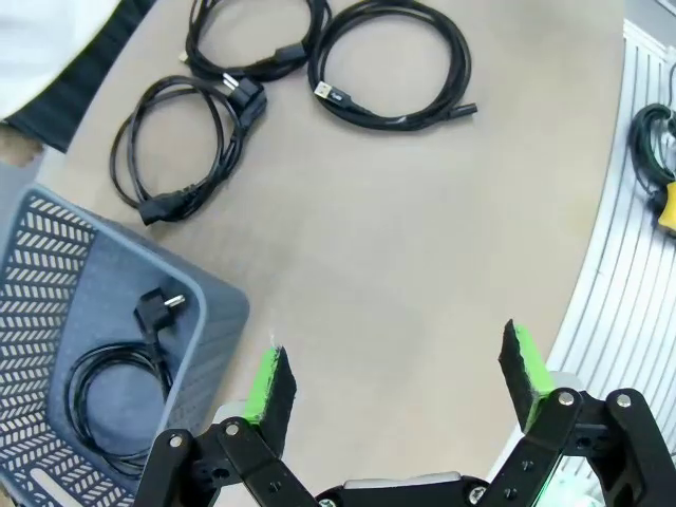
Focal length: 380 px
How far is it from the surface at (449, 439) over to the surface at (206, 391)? Approximately 228 millimeters.
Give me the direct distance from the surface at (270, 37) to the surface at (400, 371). About 376 millimeters.
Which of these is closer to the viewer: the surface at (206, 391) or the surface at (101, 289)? Going with the surface at (206, 391).
